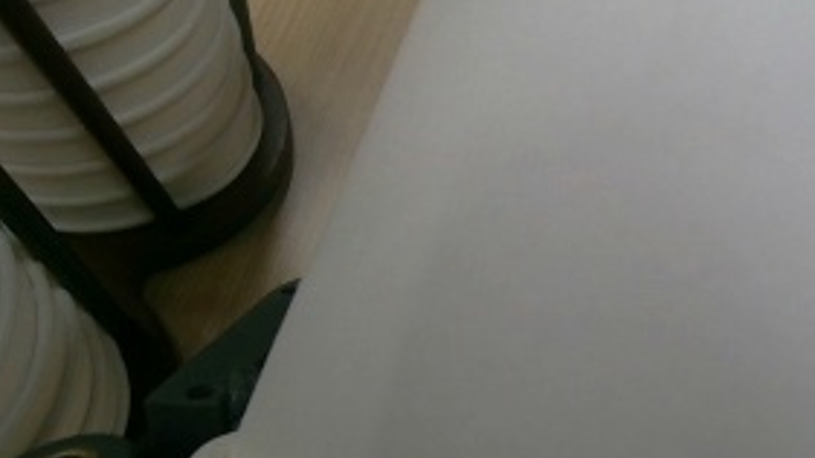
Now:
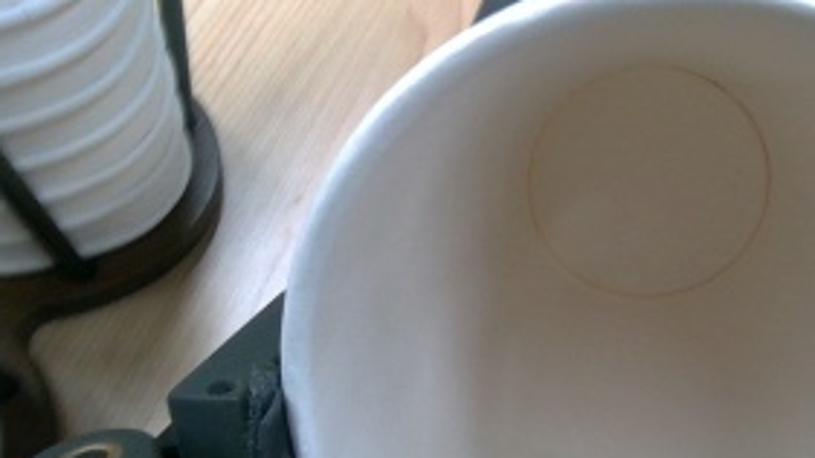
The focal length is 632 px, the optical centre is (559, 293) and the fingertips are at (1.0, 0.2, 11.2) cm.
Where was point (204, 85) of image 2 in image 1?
[265, 42]
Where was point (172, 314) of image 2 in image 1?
[261, 259]
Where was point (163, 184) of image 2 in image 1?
[240, 136]
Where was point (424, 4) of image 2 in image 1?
out of view
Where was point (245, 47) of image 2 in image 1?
[297, 3]
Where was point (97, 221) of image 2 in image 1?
[187, 174]
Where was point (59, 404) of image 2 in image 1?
[174, 344]
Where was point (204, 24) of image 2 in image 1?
out of view
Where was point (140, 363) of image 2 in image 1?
[238, 305]
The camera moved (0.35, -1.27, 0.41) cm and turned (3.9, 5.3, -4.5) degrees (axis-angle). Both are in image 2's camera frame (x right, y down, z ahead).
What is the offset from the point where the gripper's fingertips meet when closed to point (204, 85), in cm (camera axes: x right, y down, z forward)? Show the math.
Match in image 1: (265, 42)
Lens distortion: small
Corrected for the turn = (265, 42) rotated by (-3.9, -5.3, 4.5) degrees = (219, 55)
Disparity in y = 55 - 85 = -30 px
Pixels from centre = 55 - 293 = -238 px
Depth = (focal length * move down - pixels from centre * move ahead) / disparity = (632 * (-1.27) - (-238) * 0.41) / (-30) = (-802.64 - (-97.58)) / (-30) = -705.06 / (-30) = 23.5 cm
Right of the camera: about -13.4 cm
Down from the camera: about -7.8 cm
From the fingertips = (right, down, depth) - fingertips = (-13.4, -7.8, 23.5) - (1.0, 0.2, 11.2) = (-14.4, -8.0, 12.3) cm
Would closing now pinch that exact spot? no
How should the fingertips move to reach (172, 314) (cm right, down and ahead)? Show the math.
Match in image 1: (261, 259)
Lens distortion: small
Corrected for the turn = (261, 259) rotated by (-3.9, -5.3, 4.5) degrees = (189, 275)
Disparity in y = 275 - 314 = -39 px
Pixels from centre = 275 - 293 = -18 px
Depth = (focal length * move down - pixels from centre * move ahead) / disparity = (632 * (-1.27) - (-18) * 0.41) / (-39) = (-802.64 - (-7.38)) / (-39) = -795.26 / (-39) = 20.4 cm
Right of the camera = (x - centre x) * depth / focal length = (172 - 559) * 20.4 / 632 = -12.5 cm
Down from the camera = (y - centre y) * depth / focal length = (314 - 293) * 20.4 / 632 = 0.7 cm
From the fingertips = (right, down, depth) - fingertips = (-12.5, 0.7, 20.4) - (1.0, 0.2, 11.2) = (-13.5, 0.5, 9.2) cm
Would closing now pinch that exact spot? no
